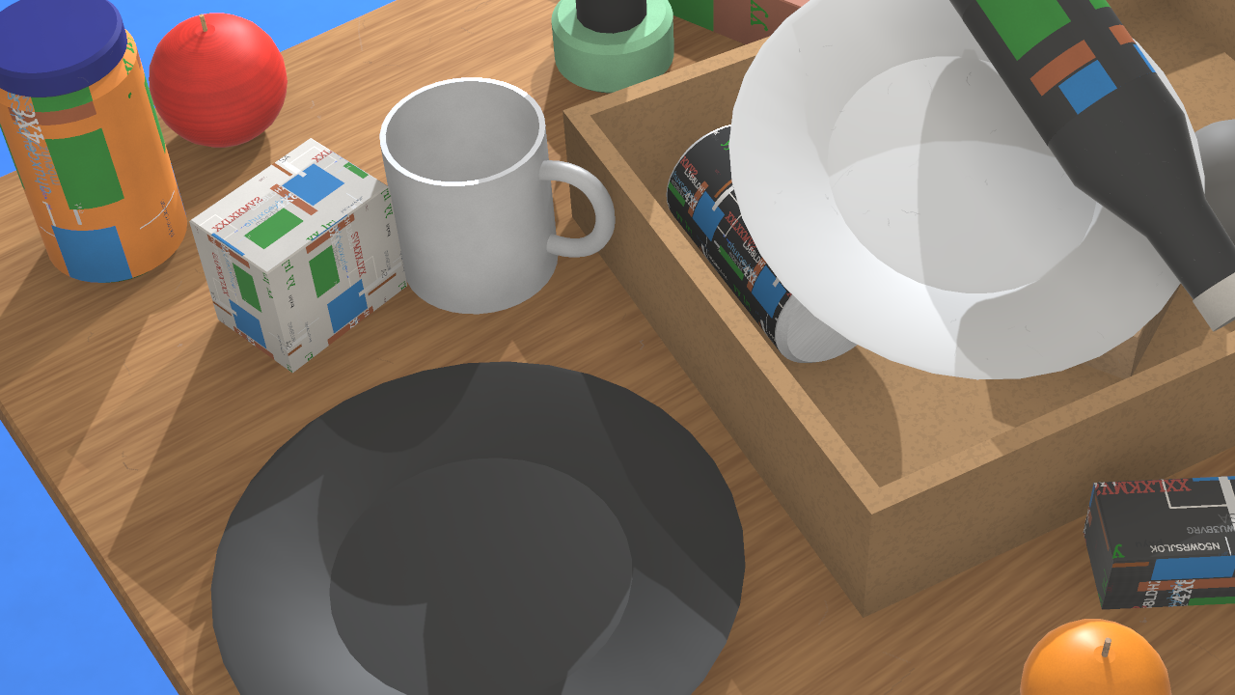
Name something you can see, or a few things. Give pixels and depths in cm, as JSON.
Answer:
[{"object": "box", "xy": [300, 253], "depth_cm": 91.6}, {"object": "mug", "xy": [485, 219], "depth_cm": 93.3}]

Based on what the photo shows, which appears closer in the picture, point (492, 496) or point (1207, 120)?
point (492, 496)

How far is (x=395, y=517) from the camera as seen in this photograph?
88.6cm

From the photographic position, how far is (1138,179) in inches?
34.16

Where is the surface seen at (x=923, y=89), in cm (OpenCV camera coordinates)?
(15.3, -12.9, 93.8)

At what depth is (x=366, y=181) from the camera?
946mm

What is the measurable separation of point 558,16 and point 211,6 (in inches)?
57.60

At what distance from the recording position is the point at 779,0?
1.08 meters

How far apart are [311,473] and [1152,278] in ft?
1.34

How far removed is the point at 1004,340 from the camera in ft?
2.87

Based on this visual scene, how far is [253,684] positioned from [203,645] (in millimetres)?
47

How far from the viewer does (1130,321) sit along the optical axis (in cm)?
87.9

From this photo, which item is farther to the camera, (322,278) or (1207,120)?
(1207,120)

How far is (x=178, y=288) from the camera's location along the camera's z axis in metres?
1.00

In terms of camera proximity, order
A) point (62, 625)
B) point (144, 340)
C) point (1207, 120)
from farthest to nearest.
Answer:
point (62, 625)
point (1207, 120)
point (144, 340)

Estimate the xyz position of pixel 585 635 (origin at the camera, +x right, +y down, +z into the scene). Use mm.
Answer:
(-14, 128, 836)

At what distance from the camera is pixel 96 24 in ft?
3.04

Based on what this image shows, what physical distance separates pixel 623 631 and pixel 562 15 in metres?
0.41
